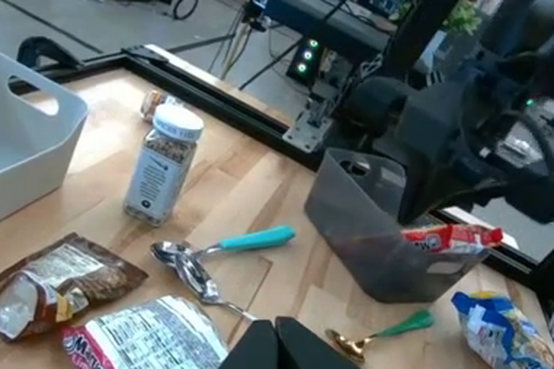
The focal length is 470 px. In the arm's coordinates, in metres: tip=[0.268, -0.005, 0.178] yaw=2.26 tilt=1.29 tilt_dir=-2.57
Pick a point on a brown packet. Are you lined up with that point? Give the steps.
Brown packet: pixel (70, 278)
Going straight down, the gripper lands: below the image
Offset right in the image: about -0.064 m
Offset up in the image: about 0.191 m
Image right, in the arm's axes = (cos(yaw), sin(yaw)) = (cos(2.26), sin(2.26)) = (-0.636, 0.772)
Image up, in the arm's axes = (-sin(yaw), cos(yaw)) = (-0.772, -0.636)
Move = offset right * image right + offset up * image up = -0.064 * (-0.636, 0.772) + 0.191 * (-0.772, -0.636) = (-0.107, -0.171) m
Goal = tip + move = (0.268, -0.005) + (-0.107, -0.171) = (0.161, -0.176) m
Distance to move = sqrt((-0.107)^2 + (-0.171)^2) = 0.202 m
Lined up (within 0.02 m)? 0.202 >= 0.02, so no
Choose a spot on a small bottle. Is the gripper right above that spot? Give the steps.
Small bottle: pixel (170, 141)
Going straight down, the gripper lands: below the image
Offset right in the image: about -0.022 m
Offset up in the image: about 0.311 m
Image right, in the arm's axes = (cos(yaw), sin(yaw)) = (cos(2.26), sin(2.26)) = (-0.636, 0.772)
Image up, in the arm's axes = (-sin(yaw), cos(yaw)) = (-0.772, -0.636)
Move = offset right * image right + offset up * image up = -0.022 * (-0.636, 0.772) + 0.311 * (-0.772, -0.636) = (-0.226, -0.215) m
Goal = tip + move = (0.268, -0.005) + (-0.226, -0.215) = (0.042, -0.220) m
Distance to move = sqrt((-0.226)^2 + (-0.215)^2) = 0.312 m
Lined up (within 0.02 m)? 0.312 >= 0.02, so no
